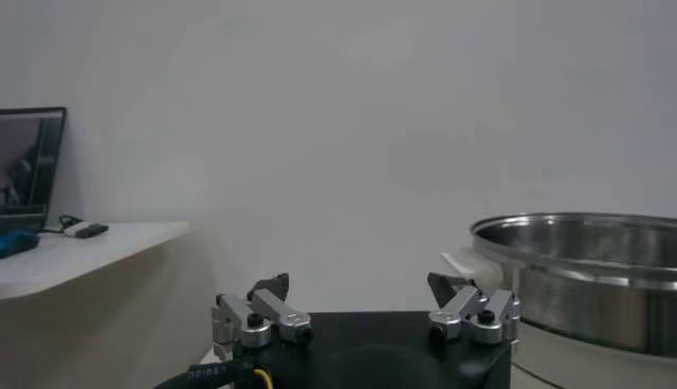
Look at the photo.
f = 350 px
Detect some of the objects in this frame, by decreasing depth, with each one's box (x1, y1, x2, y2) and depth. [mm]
1. black laptop: [0, 107, 67, 235]; 667 mm
2. black white usb adapter: [41, 215, 109, 239]; 599 mm
3. black computer mouse: [0, 229, 40, 259]; 447 mm
4. white electric cooker: [442, 247, 677, 389]; 332 mm
5. stainless steel pot: [471, 212, 677, 357]; 287 mm

